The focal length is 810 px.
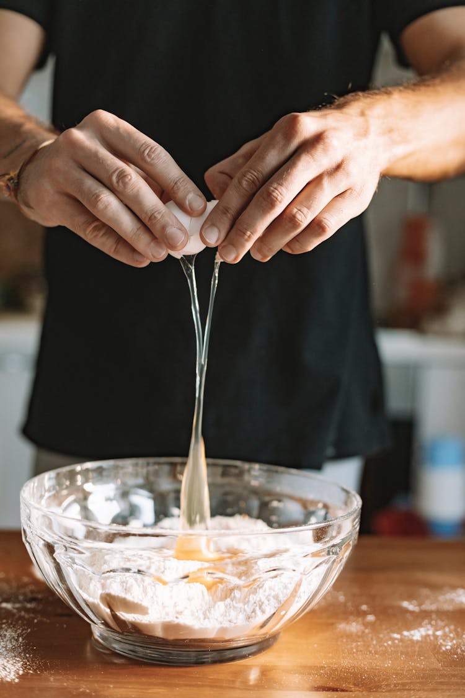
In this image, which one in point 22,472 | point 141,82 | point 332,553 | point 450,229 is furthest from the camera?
point 450,229

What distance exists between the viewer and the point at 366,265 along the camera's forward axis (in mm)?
1245

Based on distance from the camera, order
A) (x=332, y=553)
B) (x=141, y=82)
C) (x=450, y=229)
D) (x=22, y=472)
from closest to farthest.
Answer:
1. (x=332, y=553)
2. (x=141, y=82)
3. (x=22, y=472)
4. (x=450, y=229)

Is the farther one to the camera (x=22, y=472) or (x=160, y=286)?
(x=22, y=472)

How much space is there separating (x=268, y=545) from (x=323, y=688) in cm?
14

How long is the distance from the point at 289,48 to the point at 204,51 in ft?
0.37

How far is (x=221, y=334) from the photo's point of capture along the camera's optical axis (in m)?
1.10

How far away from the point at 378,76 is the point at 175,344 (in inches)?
76.2

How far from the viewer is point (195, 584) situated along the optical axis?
0.65 metres

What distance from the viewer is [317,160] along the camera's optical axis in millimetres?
709

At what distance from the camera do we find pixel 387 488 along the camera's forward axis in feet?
8.31

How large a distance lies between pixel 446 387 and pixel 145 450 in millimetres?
1498

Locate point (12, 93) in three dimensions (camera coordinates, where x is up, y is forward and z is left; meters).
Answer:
(0.35, 1.12, 0.31)

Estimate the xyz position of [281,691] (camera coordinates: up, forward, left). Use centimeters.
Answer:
(-26, 62, -4)

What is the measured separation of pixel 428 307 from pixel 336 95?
1715mm

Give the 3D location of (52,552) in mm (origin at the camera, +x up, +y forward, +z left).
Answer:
(-167, 665, 148)

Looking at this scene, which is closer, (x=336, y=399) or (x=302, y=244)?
(x=302, y=244)

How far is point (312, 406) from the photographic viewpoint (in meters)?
1.11

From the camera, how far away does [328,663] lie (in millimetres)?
667

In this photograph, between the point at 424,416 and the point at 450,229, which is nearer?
the point at 424,416

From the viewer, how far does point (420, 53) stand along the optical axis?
1.09 metres

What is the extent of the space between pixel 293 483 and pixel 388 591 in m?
0.15

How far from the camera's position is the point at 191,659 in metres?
0.66
